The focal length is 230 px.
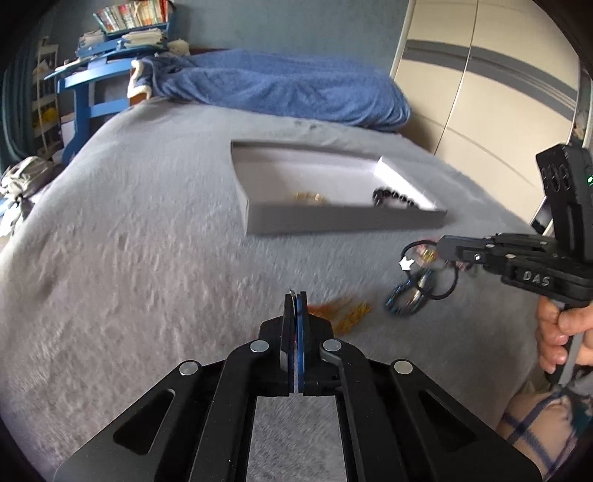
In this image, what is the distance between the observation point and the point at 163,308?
133mm

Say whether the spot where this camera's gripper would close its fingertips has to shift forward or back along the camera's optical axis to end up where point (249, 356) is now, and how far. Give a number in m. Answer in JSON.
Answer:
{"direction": "back", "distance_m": 0.059}

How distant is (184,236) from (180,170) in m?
0.152

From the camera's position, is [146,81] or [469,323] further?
[146,81]

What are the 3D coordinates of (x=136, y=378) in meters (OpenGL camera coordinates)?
(-0.092, -0.077, -0.090)

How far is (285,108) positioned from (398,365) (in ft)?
3.418

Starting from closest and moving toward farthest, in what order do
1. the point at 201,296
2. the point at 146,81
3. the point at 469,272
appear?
the point at 201,296
the point at 469,272
the point at 146,81

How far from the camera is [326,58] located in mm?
1041

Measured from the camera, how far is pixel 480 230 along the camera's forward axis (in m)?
0.362

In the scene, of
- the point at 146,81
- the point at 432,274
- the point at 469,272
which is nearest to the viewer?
the point at 432,274

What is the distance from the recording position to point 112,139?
336 mm

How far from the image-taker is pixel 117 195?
0.690 feet

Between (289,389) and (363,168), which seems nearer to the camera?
(289,389)

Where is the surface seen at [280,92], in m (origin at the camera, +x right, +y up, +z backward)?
(-0.069, 0.675, -0.848)

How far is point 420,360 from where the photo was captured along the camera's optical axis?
0.136 meters

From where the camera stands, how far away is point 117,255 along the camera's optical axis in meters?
0.153

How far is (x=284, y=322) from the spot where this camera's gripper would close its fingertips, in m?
0.037

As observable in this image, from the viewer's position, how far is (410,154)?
2.464ft

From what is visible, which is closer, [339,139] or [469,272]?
[469,272]

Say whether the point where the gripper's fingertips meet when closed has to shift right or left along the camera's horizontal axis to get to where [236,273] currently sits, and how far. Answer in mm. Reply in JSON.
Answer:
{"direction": "left", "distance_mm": 47}

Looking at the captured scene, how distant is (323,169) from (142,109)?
0.612 metres

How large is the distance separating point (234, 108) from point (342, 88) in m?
0.551

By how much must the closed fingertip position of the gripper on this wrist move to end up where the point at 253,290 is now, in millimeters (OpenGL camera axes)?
(-31, 1, -33)

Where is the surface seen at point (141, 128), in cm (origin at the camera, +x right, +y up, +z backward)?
(-38.4, 28.7, -41.3)

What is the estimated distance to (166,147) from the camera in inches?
13.87

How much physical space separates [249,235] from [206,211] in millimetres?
59

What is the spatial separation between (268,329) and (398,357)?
0.348 ft
